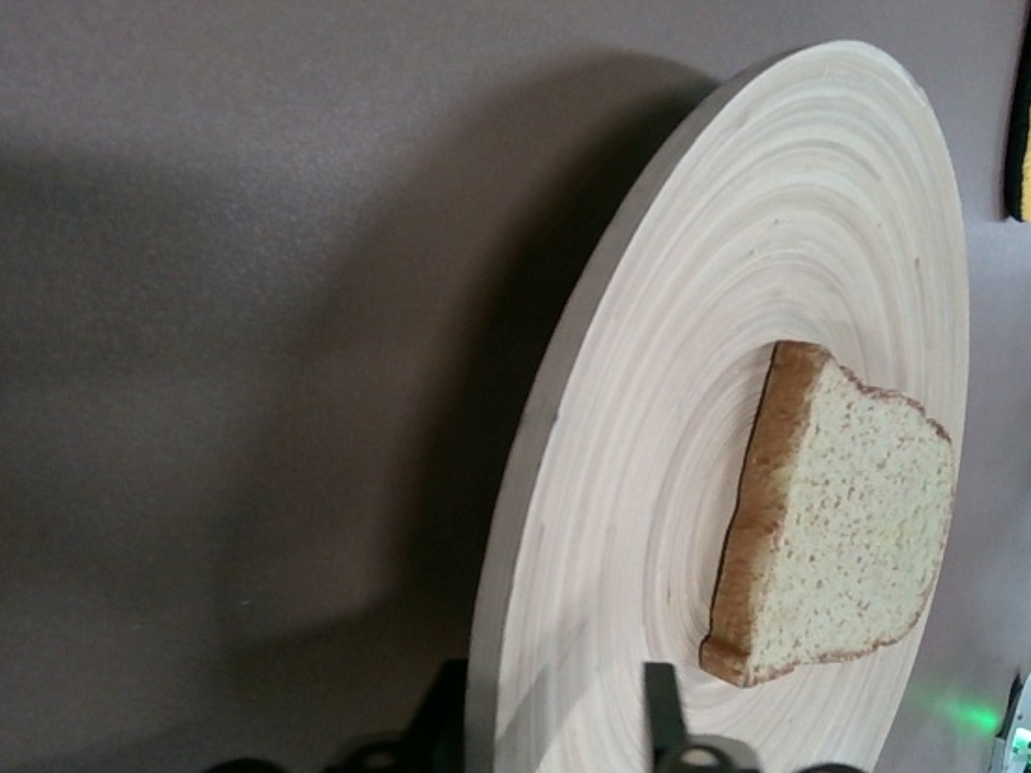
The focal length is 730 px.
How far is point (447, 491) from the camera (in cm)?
16.9
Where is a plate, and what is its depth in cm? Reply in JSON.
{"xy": [749, 241], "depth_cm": 20.6}
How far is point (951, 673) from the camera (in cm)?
69.2
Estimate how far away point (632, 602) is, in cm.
20.8
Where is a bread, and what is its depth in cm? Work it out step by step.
Location: (839, 525)
Edges: (804, 666), (873, 386)
Size in pixels = √((873 - 804)² + (666 - 386)²) = 288 px
Actual size ≈ 10.7 cm
Distance = focal length × actual size / size in pixels = 730 × 10.7 / 288 = 27.1 cm
